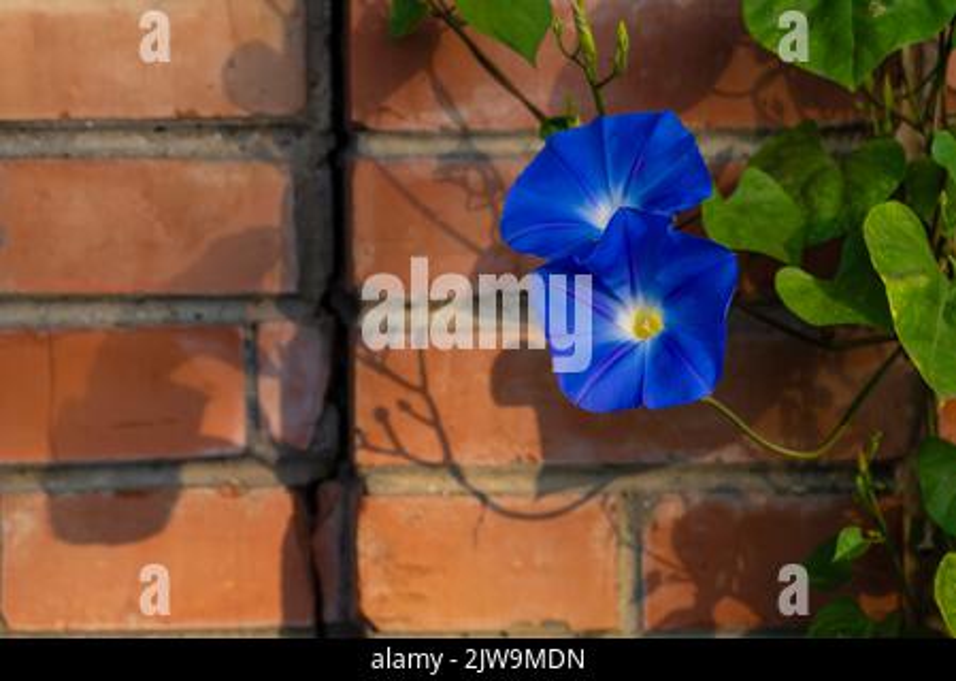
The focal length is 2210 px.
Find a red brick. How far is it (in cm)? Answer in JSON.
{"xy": [573, 435], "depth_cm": 96.6}
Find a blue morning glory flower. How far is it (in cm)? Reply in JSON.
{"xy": [603, 181], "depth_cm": 87.5}
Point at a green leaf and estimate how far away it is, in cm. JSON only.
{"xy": [805, 179], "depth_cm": 93.3}
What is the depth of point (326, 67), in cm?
96.5
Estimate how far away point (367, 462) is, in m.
0.962
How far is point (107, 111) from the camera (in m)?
0.953
